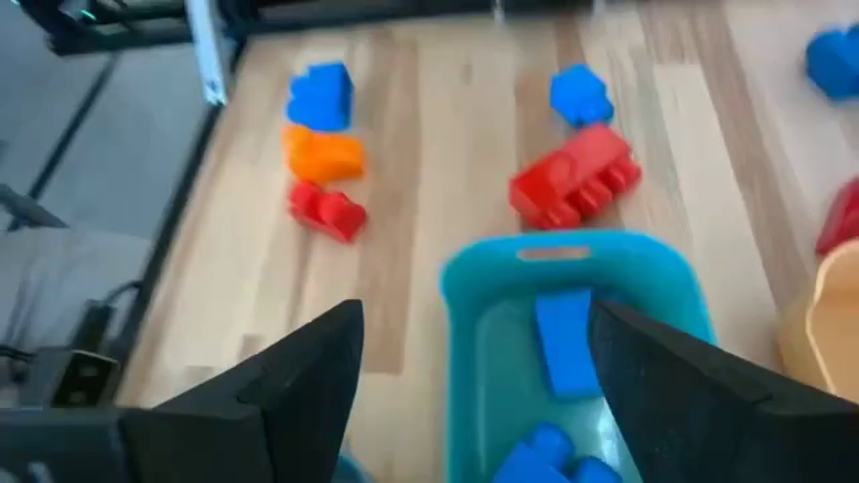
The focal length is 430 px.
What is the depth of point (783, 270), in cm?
31.0
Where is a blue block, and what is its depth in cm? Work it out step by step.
Location: (561, 307)
Opposite edges: (562, 293), (572, 397)
Size in the image = sqrt((572 - 562)**2 + (397 - 293)**2) = 104 px
Real size ~ 6.8 cm
Distance = focal length * real size / size in the image = 430 * 6.8 / 104 = 28.1 cm
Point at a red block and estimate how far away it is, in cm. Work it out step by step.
Location: (565, 188)
Opposite edges: (523, 217), (627, 145)
Size in the image = sqrt((627 - 523)**2 + (217 - 145)**2) = 126 px
Real size ~ 10.1 cm
Distance = focal length * real size / size in the image = 430 * 10.1 / 126 = 34.5 cm
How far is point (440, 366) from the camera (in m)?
0.316
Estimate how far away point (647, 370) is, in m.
0.079
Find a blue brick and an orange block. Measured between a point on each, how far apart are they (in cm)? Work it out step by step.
Blue brick: pixel (320, 89), depth ~ 43.0 cm
Orange block: pixel (324, 153), depth ~ 38.3 cm
Offset in the image plane ~ 7.6 cm
Depth offset = 43.0 - 38.3 = 4.7 cm
Distance = sqrt(offset in the image plane**2 + depth offset**2) = sqrt(7.6**2 + 4.7**2) = 8.9 cm
